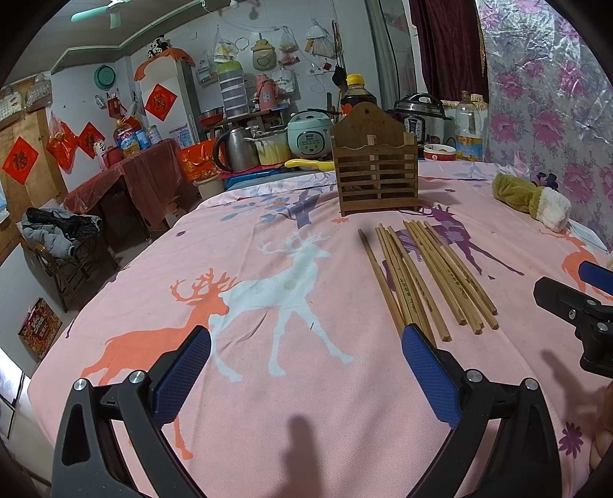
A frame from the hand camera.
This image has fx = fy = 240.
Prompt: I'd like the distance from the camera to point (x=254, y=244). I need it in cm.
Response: Approximately 34.7cm

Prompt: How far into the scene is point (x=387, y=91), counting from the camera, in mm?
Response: Approximately 1783mm

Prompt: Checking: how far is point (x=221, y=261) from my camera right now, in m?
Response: Approximately 0.319m

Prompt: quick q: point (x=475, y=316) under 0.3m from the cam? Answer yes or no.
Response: Yes

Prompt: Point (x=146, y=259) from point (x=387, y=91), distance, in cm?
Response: Approximately 243.9cm

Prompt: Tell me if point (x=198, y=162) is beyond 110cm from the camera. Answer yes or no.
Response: Yes

